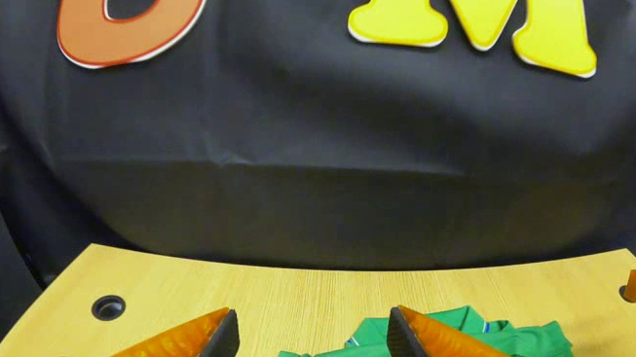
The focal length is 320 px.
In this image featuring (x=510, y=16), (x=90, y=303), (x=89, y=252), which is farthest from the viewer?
(x=89, y=252)

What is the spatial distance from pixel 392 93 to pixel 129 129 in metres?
0.32

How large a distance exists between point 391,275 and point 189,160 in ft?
1.04

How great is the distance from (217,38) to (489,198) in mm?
393

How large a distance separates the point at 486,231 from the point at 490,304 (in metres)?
0.12

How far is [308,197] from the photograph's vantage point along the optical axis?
0.37m

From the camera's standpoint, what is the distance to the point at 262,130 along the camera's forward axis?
0.34 meters

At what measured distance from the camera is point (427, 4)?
0.28 m

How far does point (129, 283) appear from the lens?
35.3 cm

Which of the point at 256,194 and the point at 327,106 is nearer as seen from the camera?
the point at 327,106

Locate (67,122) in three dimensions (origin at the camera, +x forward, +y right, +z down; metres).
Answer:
(0.343, -0.368, -0.100)

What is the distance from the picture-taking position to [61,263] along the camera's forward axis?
0.48 meters

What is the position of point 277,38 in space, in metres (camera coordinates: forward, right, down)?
(0.303, -0.044, -0.172)

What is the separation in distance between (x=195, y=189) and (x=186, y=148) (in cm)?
6.0

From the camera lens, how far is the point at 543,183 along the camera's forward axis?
1.104ft

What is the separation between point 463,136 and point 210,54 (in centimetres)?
30.1

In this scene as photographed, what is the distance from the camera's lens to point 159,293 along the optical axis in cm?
34.5

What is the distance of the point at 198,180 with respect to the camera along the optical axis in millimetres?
364

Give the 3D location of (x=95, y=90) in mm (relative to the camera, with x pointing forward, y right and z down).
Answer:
(327, -299, -138)

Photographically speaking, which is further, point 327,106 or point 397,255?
point 397,255

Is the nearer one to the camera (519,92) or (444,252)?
(519,92)

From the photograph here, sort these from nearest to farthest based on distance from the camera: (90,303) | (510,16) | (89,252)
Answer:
1. (510,16)
2. (90,303)
3. (89,252)

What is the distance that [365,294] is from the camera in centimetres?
36.9
